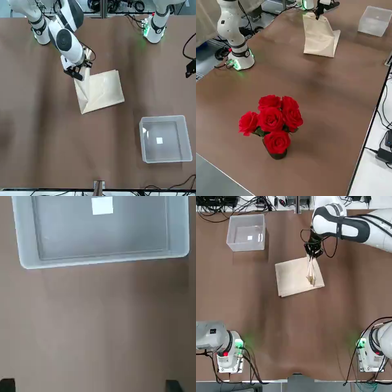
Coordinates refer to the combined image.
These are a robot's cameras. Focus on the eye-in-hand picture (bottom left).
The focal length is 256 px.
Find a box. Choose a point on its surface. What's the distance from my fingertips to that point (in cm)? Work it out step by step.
Where the fingertips would meet: at (92, 383), depth ~ 15.6 cm
Box: at (97, 206), depth ~ 56.5 cm
Forward = object depth - fingertip depth = 56.5 - 15.6 = 40.9 cm
Right of the fingertips ~ -1.0 cm
Down from the fingertips ~ -26.1 cm
Straight-line distance = sqrt(forward**2 + right**2 + down**2) = sqrt(40.9**2 + (-1.0)**2 + (-26.1)**2) = 48.5 cm
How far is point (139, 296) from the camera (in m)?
0.598
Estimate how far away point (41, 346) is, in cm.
61.7
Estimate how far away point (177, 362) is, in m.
0.626
